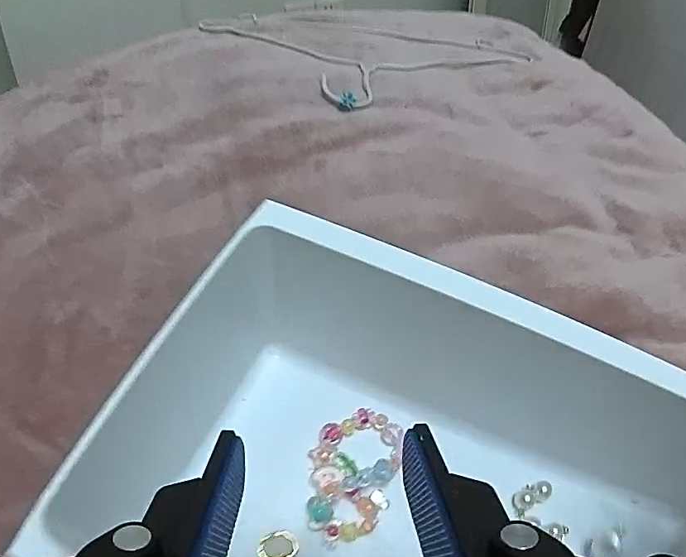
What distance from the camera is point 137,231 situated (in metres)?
0.331

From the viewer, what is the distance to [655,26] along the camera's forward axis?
1.282 m

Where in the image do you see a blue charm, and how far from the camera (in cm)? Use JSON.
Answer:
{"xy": [347, 97], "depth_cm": 43.5}

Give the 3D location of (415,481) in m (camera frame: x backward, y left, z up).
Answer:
(-0.104, -0.016, -0.044)

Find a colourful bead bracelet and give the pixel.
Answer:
(351, 482)

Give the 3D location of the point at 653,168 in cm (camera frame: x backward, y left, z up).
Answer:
(-42.6, -30.5, 11.3)

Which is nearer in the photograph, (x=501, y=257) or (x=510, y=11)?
(x=501, y=257)

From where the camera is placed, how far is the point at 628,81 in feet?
4.848

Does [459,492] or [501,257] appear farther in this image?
[501,257]

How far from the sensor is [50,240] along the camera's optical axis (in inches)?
12.59

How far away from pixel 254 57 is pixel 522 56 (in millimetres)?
321

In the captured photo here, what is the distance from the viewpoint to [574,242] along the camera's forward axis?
1.175 feet

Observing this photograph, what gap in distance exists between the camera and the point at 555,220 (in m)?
0.370

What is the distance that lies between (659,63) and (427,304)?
5.484 ft

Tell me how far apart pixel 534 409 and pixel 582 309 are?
0.117 m

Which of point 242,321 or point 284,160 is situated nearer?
point 242,321

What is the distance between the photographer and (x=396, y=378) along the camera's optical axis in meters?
0.264

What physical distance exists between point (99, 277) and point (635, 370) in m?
0.308

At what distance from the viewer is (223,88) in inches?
17.39

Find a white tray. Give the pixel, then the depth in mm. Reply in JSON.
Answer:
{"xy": [148, 357], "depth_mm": 176}
